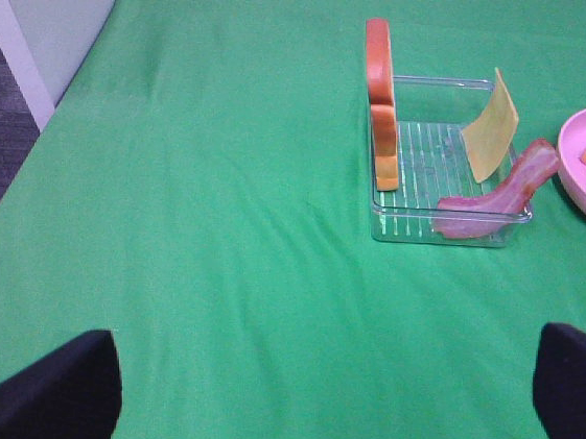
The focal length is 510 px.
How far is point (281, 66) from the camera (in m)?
0.634
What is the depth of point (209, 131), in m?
0.548
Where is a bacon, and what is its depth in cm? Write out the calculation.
Pixel: (536, 164)
Opposite edges: (441, 232), (559, 157)
Size in pixels = √((559 - 441)² + (232 - 157)²) = 140 px
True size ≈ 11.2 cm
Distance from the camera = focal length × true size / size in pixels = 510 × 11.2 / 140 = 40.8 cm
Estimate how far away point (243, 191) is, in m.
0.495
